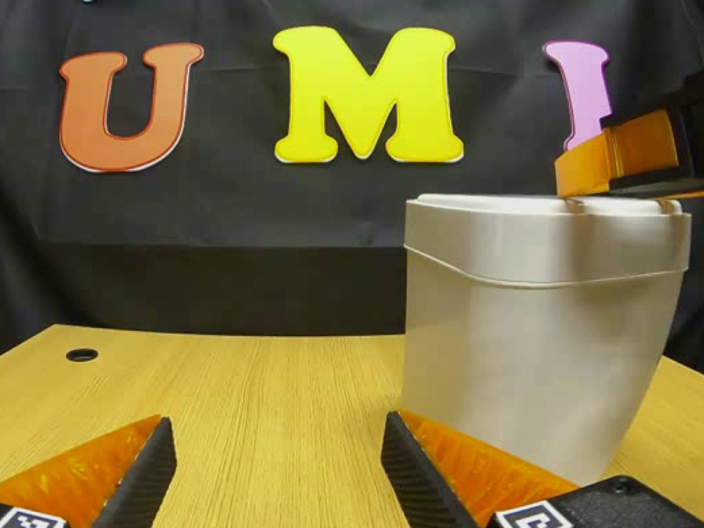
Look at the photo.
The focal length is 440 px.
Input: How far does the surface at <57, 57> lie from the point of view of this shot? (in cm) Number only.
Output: 59.8
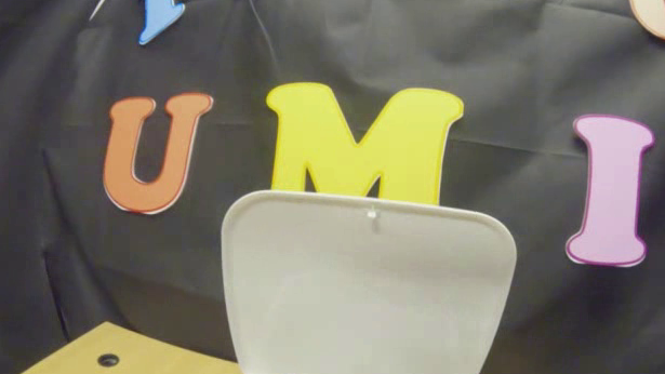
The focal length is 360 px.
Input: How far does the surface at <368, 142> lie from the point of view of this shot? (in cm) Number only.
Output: 58.6
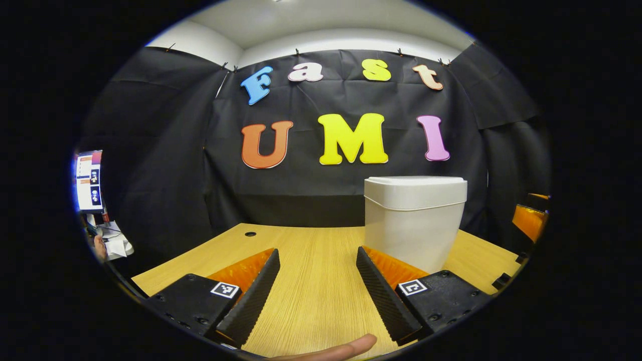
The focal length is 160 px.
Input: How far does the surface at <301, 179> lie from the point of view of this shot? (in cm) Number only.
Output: 73.5
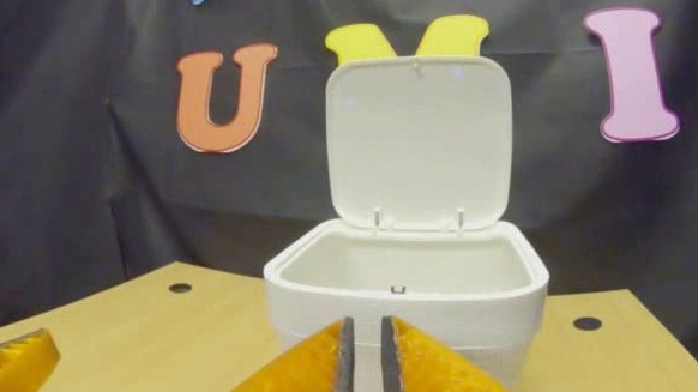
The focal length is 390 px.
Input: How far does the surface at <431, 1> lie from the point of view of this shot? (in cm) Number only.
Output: 69.3
